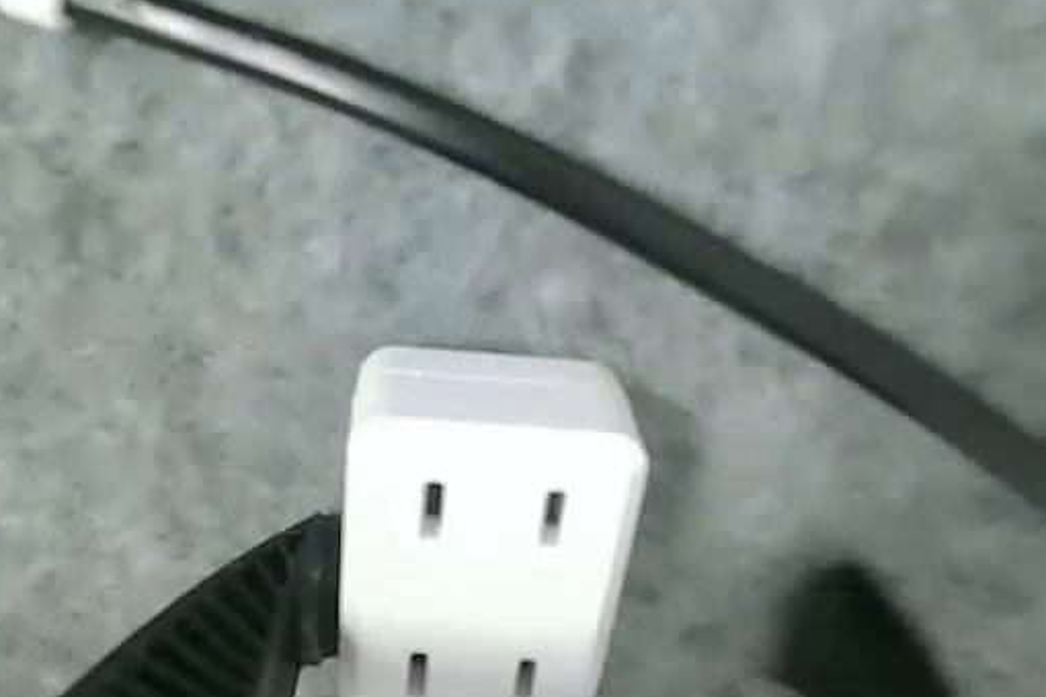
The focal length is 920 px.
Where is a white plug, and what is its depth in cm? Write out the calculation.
Position in the image: (493, 466)
Edges: (342, 560), (623, 577)
Span in pixels = √((623 − 342)² + (577 − 560)²) = 282 px
True span ≈ 3.2 cm
Depth = focal length × true span / span in pixels = 920 × 3.2 / 282 = 10.4 cm
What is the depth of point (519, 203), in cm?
9.8
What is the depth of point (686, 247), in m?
0.096
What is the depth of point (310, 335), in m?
0.108
